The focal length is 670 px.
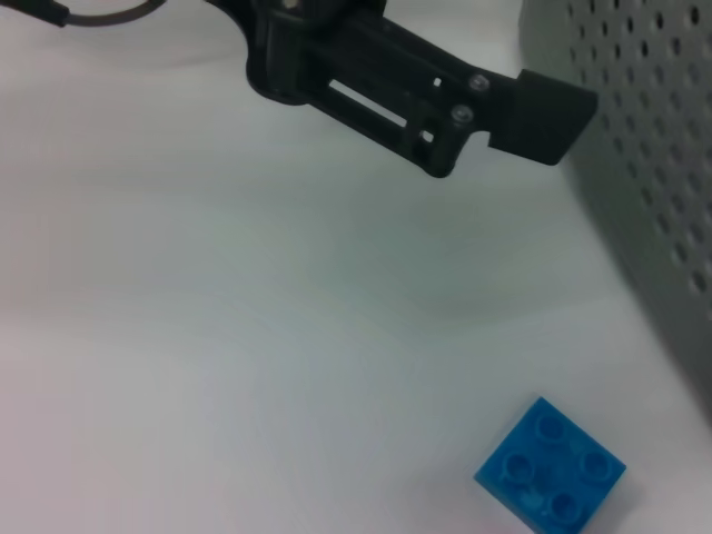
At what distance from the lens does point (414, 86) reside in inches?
5.69

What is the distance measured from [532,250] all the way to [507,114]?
0.119 metres

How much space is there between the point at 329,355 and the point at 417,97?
11.4cm

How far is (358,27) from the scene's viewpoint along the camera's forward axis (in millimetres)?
144

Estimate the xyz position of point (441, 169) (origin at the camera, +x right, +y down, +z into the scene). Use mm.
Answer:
(17, -22, 148)

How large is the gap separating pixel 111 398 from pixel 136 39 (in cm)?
16.9

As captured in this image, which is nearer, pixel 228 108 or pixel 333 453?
pixel 333 453

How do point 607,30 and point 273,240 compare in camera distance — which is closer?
point 607,30

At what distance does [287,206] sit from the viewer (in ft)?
0.866

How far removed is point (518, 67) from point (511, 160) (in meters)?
0.054

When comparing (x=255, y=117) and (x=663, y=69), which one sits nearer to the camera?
(x=663, y=69)

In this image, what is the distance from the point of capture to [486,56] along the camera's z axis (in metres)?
0.309

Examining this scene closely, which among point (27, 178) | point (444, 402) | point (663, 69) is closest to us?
point (663, 69)

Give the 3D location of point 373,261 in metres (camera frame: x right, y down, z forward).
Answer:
(0.004, -0.003, 0.253)

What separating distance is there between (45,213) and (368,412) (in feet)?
0.475

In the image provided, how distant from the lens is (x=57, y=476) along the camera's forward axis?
0.211 metres

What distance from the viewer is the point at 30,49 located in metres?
0.300

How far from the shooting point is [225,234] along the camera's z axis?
25.7 cm

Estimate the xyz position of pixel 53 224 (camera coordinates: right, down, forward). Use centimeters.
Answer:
(-11.6, -1.7, 25.6)

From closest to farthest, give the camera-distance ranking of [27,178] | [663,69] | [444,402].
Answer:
[663,69] → [444,402] → [27,178]

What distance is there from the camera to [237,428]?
22.0 centimetres

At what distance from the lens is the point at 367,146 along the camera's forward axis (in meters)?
0.281

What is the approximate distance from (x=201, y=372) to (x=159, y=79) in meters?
0.138
